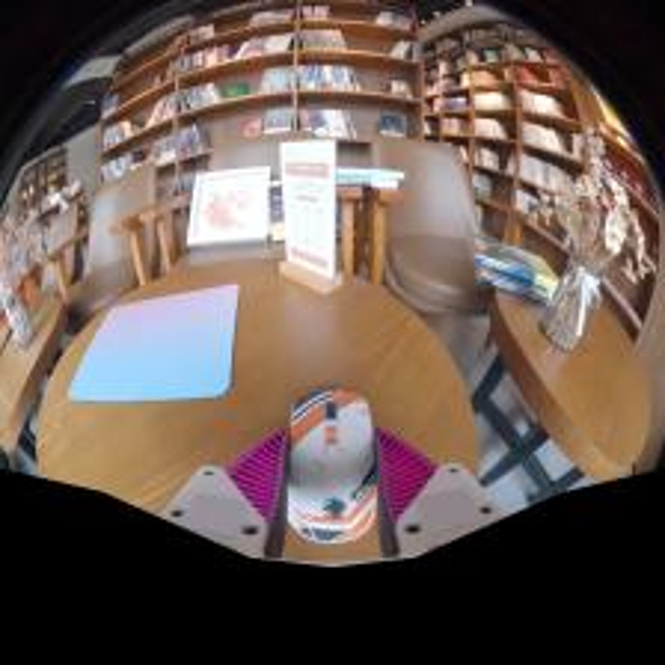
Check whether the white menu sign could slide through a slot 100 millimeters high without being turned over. No.
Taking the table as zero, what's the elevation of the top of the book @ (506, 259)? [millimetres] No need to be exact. Its top is 48 millimeters up.
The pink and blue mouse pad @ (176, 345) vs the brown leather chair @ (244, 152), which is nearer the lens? the pink and blue mouse pad
